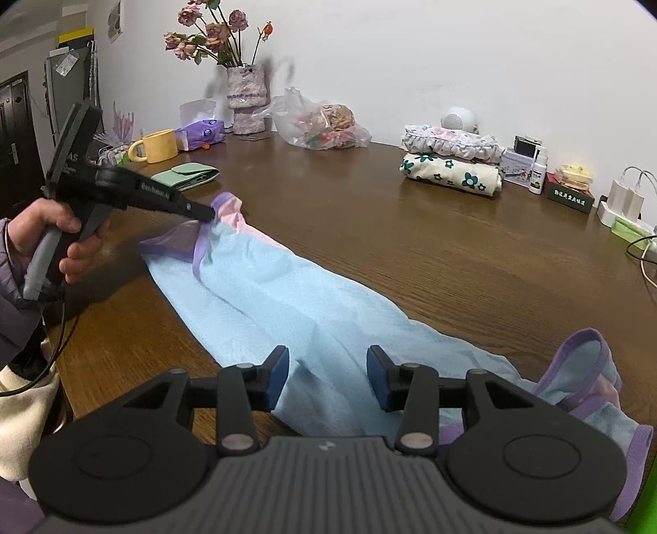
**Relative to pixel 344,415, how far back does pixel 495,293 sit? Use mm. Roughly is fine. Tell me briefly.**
107 mm, approximately.

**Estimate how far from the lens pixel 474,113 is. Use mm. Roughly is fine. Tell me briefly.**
Pixel 474,113 sits about 563 mm away.

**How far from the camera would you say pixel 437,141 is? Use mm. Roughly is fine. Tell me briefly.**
I'd say 426 mm.

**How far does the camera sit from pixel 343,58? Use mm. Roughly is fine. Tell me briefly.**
Around 673 mm.

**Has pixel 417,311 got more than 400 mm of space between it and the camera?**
no

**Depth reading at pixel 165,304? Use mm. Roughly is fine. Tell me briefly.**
238 mm.

